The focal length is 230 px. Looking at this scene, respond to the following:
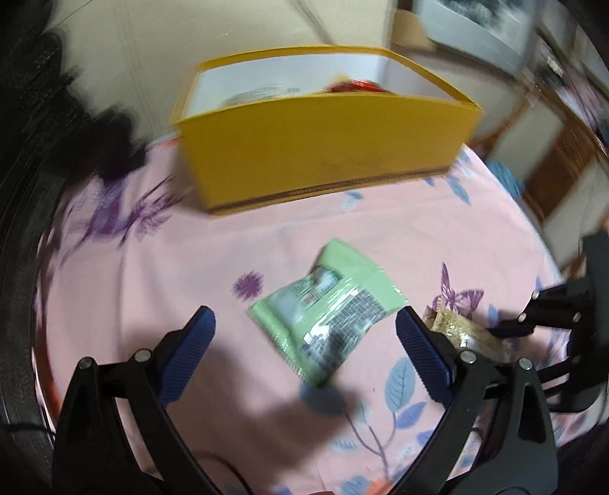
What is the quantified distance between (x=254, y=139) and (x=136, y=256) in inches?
6.81

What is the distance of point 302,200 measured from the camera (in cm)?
25.0

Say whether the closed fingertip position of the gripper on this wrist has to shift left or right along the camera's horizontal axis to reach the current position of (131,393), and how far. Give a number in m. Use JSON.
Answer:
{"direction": "left", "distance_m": 0.052}

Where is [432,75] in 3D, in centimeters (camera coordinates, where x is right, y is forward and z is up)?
(18.0, 22.8, 23.4)

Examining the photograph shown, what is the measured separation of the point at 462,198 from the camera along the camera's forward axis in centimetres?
25.8

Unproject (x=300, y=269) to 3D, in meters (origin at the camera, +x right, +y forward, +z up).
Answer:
(-0.003, 0.208, -0.024)

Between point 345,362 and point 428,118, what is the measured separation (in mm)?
239

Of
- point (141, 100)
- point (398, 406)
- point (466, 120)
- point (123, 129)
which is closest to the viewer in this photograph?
point (398, 406)

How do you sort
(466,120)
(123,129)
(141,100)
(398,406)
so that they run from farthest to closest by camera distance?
(141,100) → (123,129) → (466,120) → (398,406)

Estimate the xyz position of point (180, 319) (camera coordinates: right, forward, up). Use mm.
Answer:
(-109, 179, -68)

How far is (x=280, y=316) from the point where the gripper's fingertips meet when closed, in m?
0.040

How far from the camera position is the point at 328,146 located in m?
0.197

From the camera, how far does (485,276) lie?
0.200 m

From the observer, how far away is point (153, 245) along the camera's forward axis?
217mm

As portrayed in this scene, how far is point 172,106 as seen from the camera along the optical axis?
309mm

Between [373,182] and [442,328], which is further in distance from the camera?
[373,182]

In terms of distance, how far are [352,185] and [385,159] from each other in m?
0.047

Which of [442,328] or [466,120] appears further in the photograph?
[466,120]

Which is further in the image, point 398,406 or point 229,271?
point 229,271

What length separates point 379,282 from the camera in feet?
0.560

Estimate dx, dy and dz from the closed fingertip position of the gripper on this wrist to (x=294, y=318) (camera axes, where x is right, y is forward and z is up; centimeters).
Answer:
(-0.6, 2.6, -1.7)

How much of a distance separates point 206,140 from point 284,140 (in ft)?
0.210

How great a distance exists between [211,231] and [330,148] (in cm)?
14.5

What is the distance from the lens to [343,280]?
0.554ft

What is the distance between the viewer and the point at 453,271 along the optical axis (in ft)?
0.671

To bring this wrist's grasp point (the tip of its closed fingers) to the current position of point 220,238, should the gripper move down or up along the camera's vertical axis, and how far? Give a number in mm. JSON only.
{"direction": "up", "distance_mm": 39}

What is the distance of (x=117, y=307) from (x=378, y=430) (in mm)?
266
